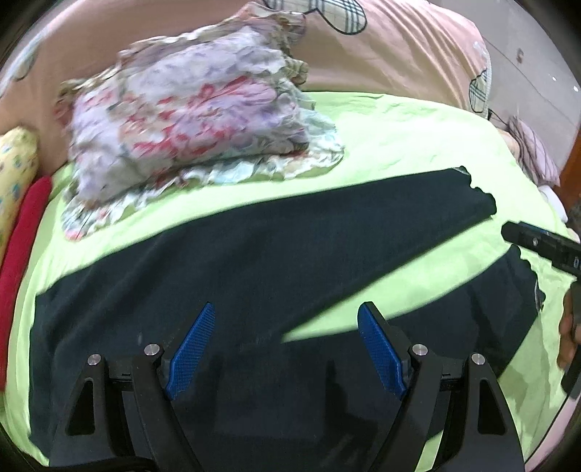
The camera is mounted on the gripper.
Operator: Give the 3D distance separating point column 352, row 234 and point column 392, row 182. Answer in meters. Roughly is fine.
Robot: About 0.11 meters.
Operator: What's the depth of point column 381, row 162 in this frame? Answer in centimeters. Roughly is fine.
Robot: Its depth is about 30 centimeters.
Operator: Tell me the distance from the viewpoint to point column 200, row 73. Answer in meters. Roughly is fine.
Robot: 0.21 meters or so.
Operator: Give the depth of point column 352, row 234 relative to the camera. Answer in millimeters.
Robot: 228 millimeters.
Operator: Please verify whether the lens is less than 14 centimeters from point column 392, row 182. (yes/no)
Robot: no
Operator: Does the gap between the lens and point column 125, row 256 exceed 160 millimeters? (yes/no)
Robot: yes
